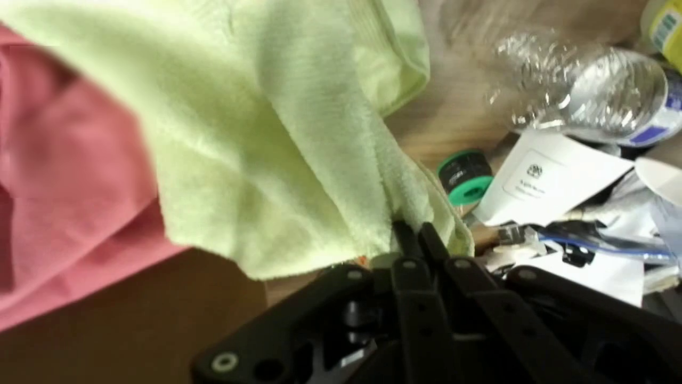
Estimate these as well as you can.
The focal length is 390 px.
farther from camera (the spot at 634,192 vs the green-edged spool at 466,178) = The spot at 634,192
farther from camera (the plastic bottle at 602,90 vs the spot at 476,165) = The spot at 476,165
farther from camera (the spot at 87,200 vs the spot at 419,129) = The spot at 419,129
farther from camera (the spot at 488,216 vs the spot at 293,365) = The spot at 488,216
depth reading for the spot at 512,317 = 94 mm
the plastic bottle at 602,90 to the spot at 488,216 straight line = 148 mm
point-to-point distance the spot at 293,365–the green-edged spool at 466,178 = 293 mm
